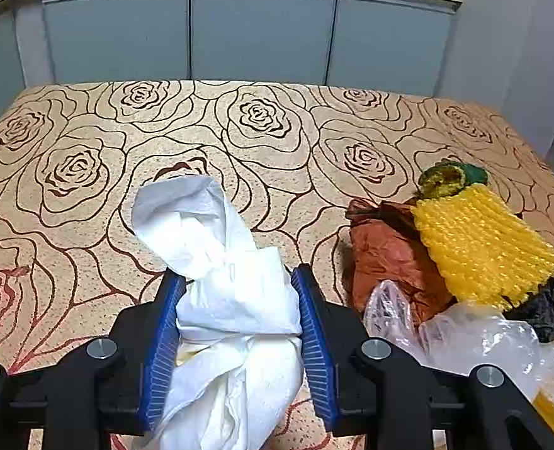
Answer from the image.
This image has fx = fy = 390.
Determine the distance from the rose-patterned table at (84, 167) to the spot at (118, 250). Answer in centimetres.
Around 10.6 centimeters, point to point.
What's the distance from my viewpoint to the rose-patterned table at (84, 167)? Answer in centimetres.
Around 30.3 centimeters.
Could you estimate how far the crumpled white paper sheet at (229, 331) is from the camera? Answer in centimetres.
9.6 centimeters or so.
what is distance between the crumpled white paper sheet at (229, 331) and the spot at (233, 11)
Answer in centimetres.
~89.9 centimeters
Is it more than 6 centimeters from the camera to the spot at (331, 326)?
yes
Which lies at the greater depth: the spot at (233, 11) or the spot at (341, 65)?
It would be the spot at (341, 65).
